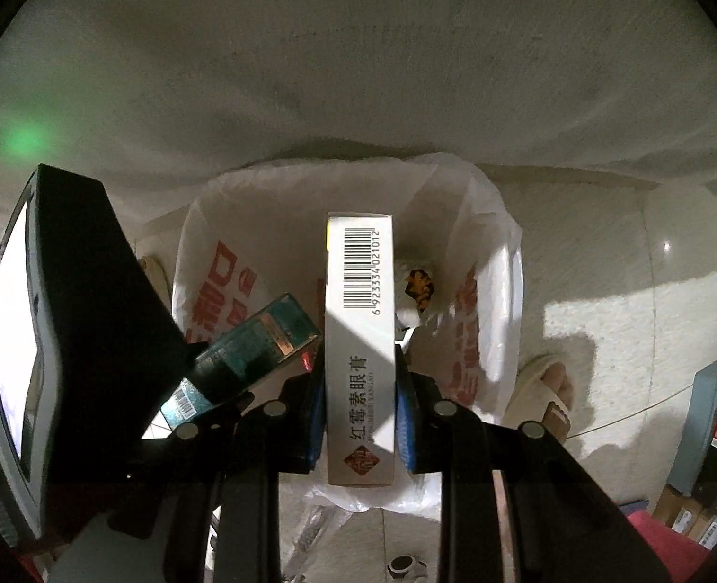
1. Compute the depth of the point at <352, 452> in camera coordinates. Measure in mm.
85 mm
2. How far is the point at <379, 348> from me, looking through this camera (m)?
0.090 m
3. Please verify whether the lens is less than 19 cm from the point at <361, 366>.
yes
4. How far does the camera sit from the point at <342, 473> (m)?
0.084 m
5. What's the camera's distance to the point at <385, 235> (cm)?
9.6 cm
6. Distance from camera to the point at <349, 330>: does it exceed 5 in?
no
